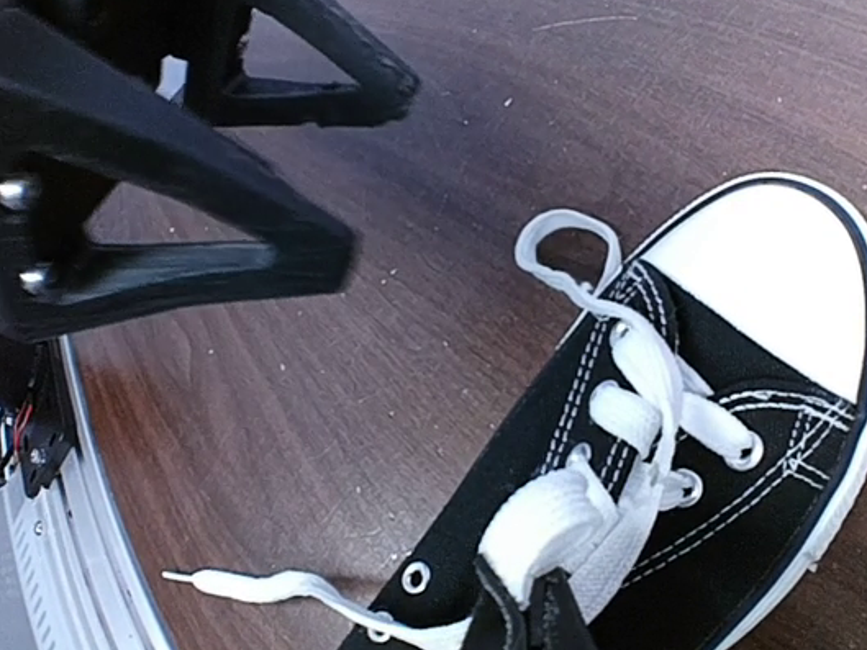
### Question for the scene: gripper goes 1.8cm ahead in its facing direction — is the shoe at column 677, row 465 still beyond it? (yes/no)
yes

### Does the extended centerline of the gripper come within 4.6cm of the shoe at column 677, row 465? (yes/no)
yes

